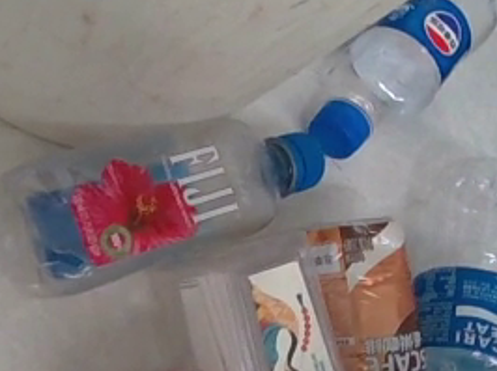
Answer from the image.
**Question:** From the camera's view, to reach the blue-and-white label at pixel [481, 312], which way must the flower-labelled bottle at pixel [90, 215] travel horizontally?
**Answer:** right

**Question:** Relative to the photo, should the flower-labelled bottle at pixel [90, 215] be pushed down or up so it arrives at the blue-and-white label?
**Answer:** down

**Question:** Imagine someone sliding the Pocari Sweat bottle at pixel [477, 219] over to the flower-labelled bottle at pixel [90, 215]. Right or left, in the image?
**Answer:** left

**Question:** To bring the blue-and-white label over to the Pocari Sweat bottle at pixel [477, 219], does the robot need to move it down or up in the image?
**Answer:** up

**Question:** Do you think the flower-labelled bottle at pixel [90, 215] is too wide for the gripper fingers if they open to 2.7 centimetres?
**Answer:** Yep

